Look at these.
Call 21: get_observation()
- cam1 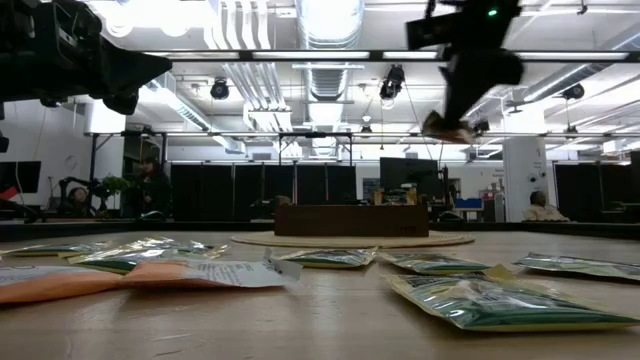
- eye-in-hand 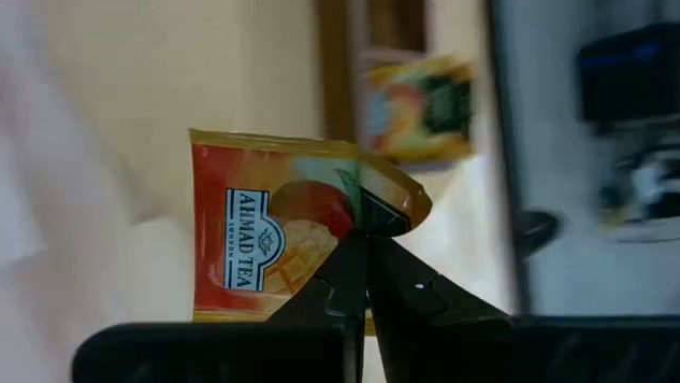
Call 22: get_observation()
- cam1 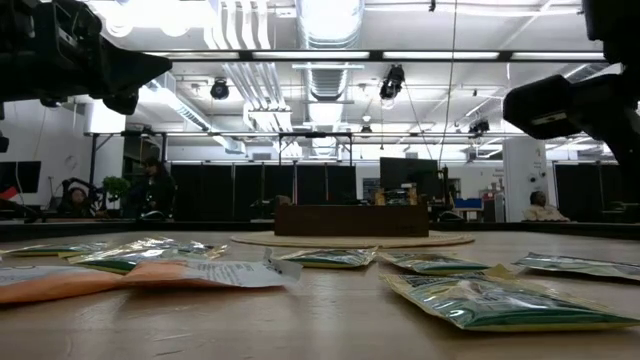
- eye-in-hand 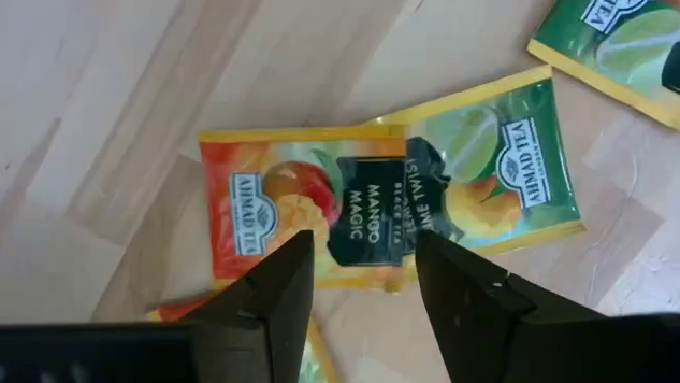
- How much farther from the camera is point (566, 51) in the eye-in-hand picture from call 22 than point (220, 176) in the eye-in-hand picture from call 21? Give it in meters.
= 0.024
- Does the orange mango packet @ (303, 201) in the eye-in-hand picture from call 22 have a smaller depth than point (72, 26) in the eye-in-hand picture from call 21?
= Yes.
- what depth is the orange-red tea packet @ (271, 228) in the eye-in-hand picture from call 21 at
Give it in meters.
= 0.103
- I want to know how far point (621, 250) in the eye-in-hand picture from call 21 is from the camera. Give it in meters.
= 2.602
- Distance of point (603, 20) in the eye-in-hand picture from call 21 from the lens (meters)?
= 2.265
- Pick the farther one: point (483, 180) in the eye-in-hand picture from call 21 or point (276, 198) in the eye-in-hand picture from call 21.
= point (483, 180) in the eye-in-hand picture from call 21
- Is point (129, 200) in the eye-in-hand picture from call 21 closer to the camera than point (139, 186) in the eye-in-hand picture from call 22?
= No.
